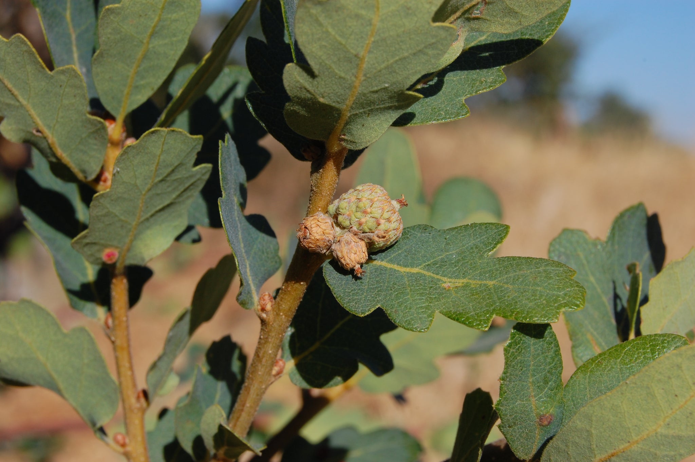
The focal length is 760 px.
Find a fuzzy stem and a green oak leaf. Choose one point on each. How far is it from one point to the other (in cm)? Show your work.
Fuzzy stem: at (285, 299), depth: about 15.8 cm
Green oak leaf: at (456, 281), depth: about 14.4 cm
Offset in the image plane: about 3.4 cm
Depth offset = 15.8 - 14.4 = 1.4 cm
Total distance = sqrt(offset in the image plane^2 + depth offset^2) = sqrt(3.4^2 + 1.4^2) = 3.7 cm
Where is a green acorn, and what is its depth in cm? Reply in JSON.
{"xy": [369, 215], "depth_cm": 15.0}
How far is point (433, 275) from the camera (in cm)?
14.7
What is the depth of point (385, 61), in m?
0.133
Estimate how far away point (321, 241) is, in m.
0.146
